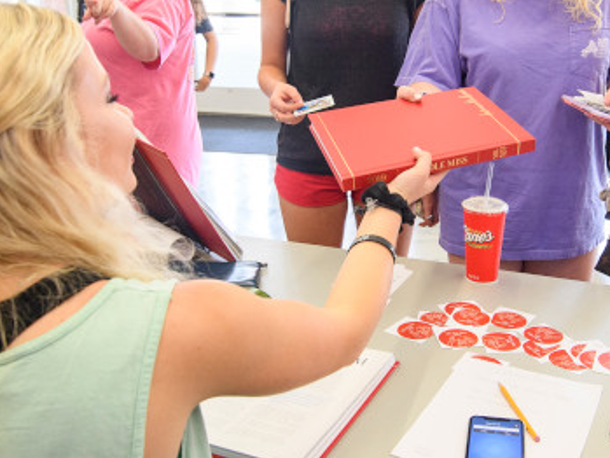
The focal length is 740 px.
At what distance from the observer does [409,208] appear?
4.02 ft

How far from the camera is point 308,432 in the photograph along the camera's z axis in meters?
1.06

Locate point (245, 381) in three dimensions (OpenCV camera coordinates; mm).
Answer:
(-59, 164, 813)

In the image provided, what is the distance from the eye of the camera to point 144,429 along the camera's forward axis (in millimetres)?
729

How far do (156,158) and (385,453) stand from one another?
67 centimetres

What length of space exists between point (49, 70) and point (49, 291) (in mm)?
240

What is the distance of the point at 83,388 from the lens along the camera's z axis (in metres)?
0.72

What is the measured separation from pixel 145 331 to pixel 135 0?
6.53ft

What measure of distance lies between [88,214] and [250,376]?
0.26 metres

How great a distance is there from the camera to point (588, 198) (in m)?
1.73

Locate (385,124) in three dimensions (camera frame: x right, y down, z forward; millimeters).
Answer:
(170, -214, 1508)

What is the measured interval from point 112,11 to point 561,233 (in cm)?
140

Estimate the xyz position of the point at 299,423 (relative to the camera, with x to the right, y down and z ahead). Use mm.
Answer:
(-3, 284, 1088)

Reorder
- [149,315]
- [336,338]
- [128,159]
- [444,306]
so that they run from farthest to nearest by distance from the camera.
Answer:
[444,306], [128,159], [336,338], [149,315]

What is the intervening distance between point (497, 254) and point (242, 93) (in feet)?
21.4

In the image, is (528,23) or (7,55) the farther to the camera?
(528,23)

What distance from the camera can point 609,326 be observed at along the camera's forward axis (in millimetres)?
1361

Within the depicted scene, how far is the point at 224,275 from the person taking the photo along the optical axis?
1613mm

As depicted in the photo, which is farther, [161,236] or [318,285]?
[318,285]

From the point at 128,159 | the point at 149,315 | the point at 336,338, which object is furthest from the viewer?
the point at 128,159

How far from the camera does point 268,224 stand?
434 centimetres

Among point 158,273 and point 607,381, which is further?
point 607,381

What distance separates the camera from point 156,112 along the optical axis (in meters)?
2.45
